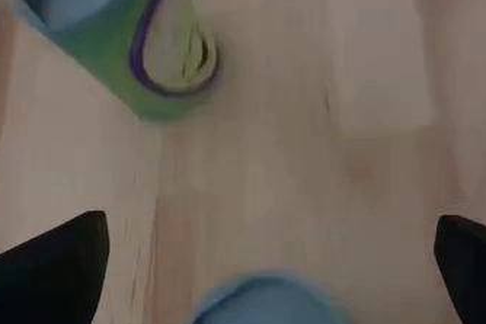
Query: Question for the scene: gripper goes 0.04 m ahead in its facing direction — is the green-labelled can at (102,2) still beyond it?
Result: yes
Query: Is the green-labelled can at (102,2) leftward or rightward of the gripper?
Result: left
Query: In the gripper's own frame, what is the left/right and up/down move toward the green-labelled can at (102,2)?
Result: 0.061 m left, 0.050 m up
